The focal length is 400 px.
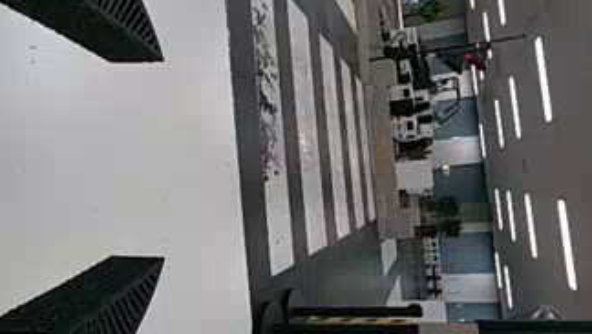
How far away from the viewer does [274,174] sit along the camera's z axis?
278.1cm

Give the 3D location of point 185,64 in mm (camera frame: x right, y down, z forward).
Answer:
(-169, -157, 605)

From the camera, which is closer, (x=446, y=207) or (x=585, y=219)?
(x=585, y=219)

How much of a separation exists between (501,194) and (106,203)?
12.334 meters

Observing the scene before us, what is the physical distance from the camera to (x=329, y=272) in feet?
12.367

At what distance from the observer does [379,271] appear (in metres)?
6.253

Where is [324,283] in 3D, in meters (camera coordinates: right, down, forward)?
(0.253, 1.046, 3.575)

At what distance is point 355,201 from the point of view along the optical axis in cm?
512.0

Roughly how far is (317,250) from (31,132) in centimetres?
323.3

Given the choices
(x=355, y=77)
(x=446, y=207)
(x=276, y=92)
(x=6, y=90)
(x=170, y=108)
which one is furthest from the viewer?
(x=446, y=207)

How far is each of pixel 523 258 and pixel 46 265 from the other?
33.766 ft

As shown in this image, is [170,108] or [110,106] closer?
[110,106]

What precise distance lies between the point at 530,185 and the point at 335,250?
5.353 meters

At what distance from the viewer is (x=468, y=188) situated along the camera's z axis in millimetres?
14273

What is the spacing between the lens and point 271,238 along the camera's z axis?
2635 millimetres

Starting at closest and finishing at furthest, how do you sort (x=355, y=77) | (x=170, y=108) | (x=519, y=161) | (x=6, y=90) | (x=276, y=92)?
(x=6, y=90) < (x=170, y=108) < (x=276, y=92) < (x=355, y=77) < (x=519, y=161)

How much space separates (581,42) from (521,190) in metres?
4.820

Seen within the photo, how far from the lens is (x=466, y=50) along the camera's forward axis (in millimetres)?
6108

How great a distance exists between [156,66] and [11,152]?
0.773ft

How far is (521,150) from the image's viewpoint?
7873mm

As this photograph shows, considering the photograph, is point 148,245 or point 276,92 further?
point 276,92

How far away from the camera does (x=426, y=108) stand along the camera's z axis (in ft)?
31.548

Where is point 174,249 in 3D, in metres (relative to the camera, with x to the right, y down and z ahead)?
(-0.165, 0.111, 0.543)
